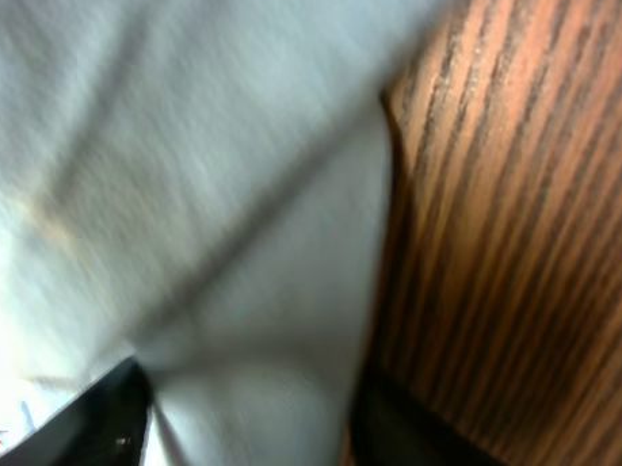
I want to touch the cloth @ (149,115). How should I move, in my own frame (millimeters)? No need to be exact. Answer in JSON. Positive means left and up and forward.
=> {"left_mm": 21, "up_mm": 52, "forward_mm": 25}
